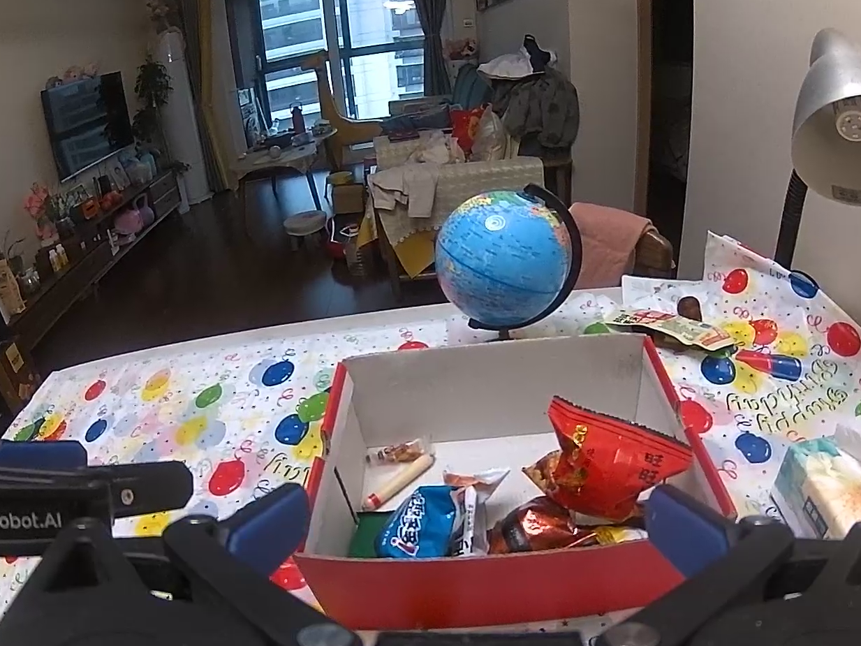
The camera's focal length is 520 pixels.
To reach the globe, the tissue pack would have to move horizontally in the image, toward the left.
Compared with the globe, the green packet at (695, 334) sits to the right in the photo.
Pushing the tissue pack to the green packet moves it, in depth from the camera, farther
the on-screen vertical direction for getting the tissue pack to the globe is up
